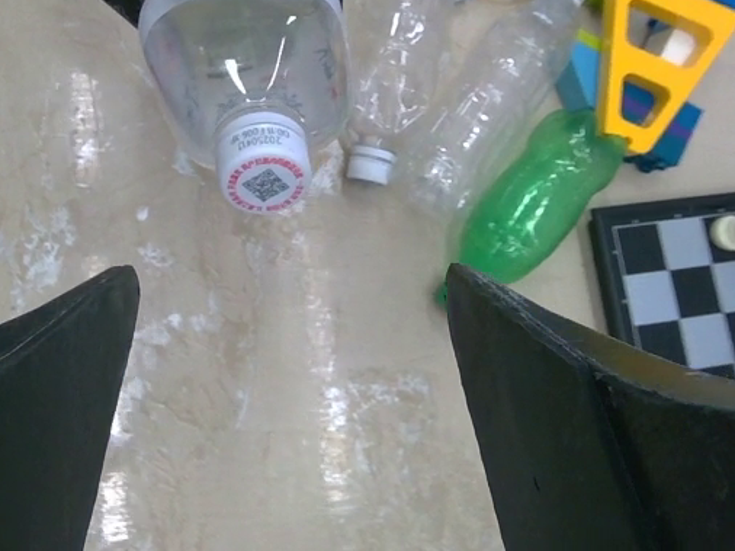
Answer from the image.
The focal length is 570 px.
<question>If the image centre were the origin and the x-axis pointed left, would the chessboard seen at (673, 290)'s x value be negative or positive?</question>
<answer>Negative</answer>
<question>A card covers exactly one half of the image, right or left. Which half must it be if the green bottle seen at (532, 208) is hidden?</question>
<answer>Right</answer>
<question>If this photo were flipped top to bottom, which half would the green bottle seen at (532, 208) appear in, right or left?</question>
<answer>Right</answer>
